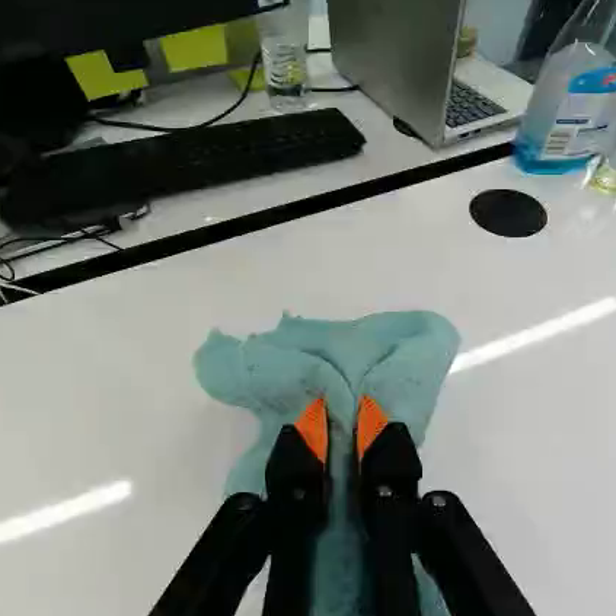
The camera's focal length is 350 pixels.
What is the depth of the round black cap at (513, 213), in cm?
41.1
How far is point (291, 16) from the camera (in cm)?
45.1
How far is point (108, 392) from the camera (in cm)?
30.2
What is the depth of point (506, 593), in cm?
9.3
